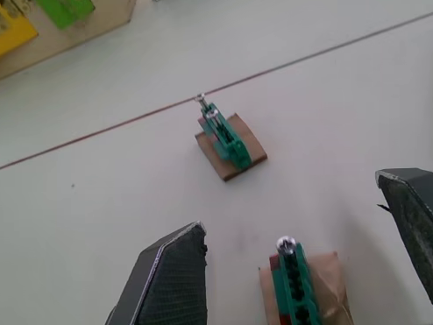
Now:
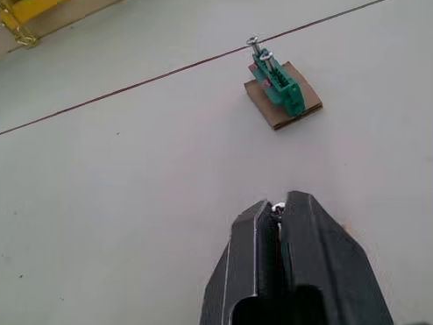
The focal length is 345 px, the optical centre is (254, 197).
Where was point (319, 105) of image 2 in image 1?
[264, 157]
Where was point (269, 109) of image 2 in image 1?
[218, 161]
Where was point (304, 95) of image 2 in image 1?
[249, 149]
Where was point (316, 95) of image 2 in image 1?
[261, 147]
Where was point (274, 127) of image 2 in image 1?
[224, 178]
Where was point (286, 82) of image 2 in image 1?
[231, 138]
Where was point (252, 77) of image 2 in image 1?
[202, 130]
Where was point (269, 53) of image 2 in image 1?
[215, 111]
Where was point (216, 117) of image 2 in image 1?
[170, 169]
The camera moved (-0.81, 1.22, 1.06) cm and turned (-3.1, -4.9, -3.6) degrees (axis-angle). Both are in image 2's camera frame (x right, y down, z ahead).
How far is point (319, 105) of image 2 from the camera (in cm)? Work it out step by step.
Same point in image 1: (264, 157)
Lens distortion: small
Without the rotation = (264, 157) rotated by (3.1, 4.9, 3.6) degrees = (297, 139)
Disparity in y = 139 - 105 = 34 px
Pixels from centre = 139 - 197 = -58 px
Depth = (focal length · move down - pixels from centre · move ahead) / disparity = (345 · 1.22 - (-58) · 1.06) / 34 = (420.9 - (-61.48)) / 34 = 482.38 / 34 = 14.2 cm
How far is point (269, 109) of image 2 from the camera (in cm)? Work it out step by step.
Same point in image 1: (218, 161)
Lens distortion: small
Without the rotation = (218, 161) rotated by (3.1, 4.9, 3.6) degrees = (250, 141)
Disparity in y = 141 - 109 = 32 px
Pixels from centre = 141 - 197 = -56 px
Depth = (focal length · move down - pixels from centre · move ahead) / disparity = (345 · 1.22 - (-56) · 1.06) / 32 = (420.9 - (-59.36)) / 32 = 480.26 / 32 = 15.0 cm
